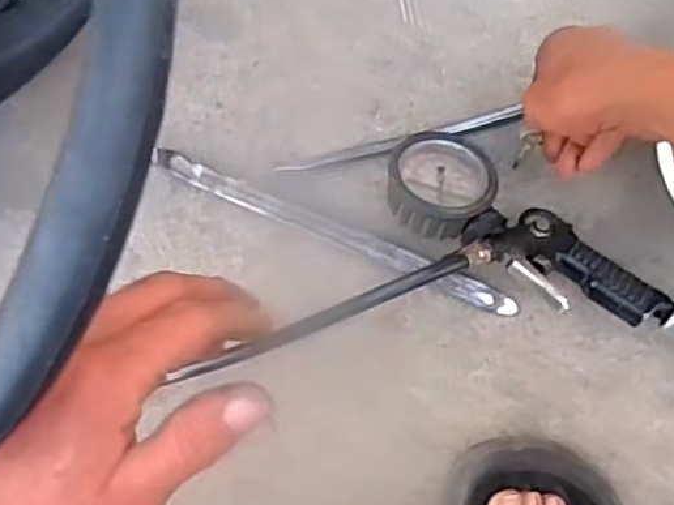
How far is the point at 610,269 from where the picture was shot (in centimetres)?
53.2

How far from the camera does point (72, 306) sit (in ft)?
0.736

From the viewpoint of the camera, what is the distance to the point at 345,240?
0.574 metres

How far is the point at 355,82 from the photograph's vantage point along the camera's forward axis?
23.27 inches

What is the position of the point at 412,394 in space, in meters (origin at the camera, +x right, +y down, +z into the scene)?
(0.055, 0.104, 0.581)

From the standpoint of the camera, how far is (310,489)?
57.9 cm

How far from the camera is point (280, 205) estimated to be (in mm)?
583

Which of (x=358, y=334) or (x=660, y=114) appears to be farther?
(x=358, y=334)

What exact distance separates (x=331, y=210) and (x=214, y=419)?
1.056ft

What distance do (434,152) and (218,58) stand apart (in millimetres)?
183

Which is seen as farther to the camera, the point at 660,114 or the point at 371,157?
the point at 371,157

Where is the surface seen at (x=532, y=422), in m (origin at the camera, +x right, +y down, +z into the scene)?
(0.138, 0.120, 0.566)

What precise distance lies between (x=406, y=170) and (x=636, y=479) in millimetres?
264

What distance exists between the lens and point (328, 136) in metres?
0.589

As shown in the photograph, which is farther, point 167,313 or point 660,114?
point 660,114

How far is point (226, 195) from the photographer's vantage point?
58.6 cm

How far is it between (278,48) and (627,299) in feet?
1.012

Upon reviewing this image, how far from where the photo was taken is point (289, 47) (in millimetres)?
599

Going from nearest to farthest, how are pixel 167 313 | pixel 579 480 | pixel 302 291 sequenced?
pixel 167 313 < pixel 579 480 < pixel 302 291

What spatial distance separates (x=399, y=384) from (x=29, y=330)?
38.9 centimetres

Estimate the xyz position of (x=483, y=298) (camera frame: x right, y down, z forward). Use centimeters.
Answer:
(10.5, 3.3, 56.7)

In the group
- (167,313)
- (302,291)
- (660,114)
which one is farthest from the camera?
(302,291)
